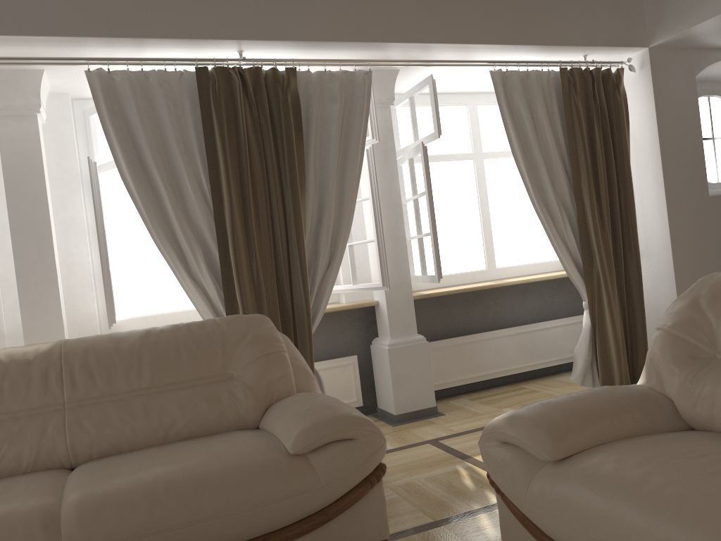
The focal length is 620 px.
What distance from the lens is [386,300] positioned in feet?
13.5

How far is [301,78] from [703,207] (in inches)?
117

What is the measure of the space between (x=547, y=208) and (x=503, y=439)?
2.62 metres

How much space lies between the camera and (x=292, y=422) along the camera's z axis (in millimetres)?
2225

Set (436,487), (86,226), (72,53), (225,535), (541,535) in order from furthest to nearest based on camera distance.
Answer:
1. (86,226)
2. (72,53)
3. (436,487)
4. (225,535)
5. (541,535)

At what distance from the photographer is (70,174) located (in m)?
3.78

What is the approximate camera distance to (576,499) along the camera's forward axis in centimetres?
160

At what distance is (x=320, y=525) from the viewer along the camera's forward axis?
6.91ft

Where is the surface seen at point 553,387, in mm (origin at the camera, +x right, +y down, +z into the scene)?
(1403, 851, 4532)

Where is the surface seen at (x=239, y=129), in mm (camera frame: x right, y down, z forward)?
(-655, -761, 3366)

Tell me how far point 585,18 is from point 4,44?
11.2ft

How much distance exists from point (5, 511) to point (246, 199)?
75.5 inches

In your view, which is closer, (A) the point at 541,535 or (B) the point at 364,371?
(A) the point at 541,535

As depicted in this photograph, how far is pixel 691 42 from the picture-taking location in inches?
169

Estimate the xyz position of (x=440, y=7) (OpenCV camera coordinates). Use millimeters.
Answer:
(475, -1563, 3711)

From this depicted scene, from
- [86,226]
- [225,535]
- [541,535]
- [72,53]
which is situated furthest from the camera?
[86,226]

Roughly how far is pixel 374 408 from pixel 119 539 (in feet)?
8.92

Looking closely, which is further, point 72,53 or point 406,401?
point 406,401

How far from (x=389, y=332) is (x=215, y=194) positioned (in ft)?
4.89

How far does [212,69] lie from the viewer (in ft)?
11.0

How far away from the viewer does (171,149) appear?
331 cm

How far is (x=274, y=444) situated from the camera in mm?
2199

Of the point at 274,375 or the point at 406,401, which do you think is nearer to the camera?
the point at 274,375
